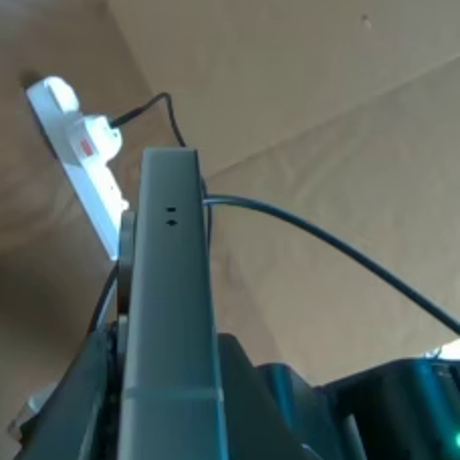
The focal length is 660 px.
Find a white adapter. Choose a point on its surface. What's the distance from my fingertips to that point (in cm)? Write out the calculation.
Where the fingertips would meet: pixel (176, 368), depth ≈ 9.5 cm
White adapter: pixel (85, 142), depth ≈ 68.3 cm
Forward = object depth - fingertip depth = 68.3 - 9.5 = 58.8 cm
Right of the fingertips ≈ -10.0 cm
Down from the fingertips ≈ -2.7 cm
Straight-line distance = sqrt(forward^2 + right^2 + down^2) = sqrt(58.8^2 + (-10.0)^2 + (-2.7)^2) = 59.7 cm
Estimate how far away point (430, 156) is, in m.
1.023
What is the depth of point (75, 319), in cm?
59.2
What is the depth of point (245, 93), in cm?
108.5
